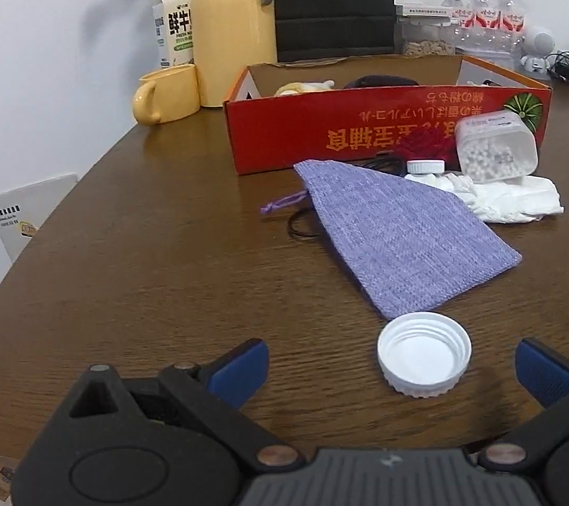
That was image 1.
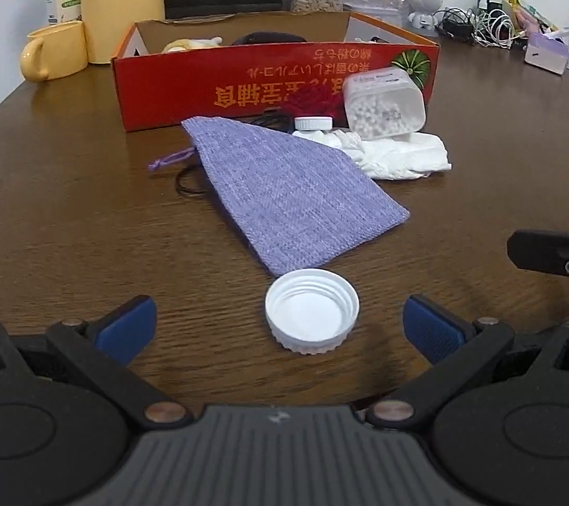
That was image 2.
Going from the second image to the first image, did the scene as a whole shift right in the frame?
yes
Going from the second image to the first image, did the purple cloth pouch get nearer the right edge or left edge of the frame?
right edge
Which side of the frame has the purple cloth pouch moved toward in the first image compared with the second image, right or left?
right
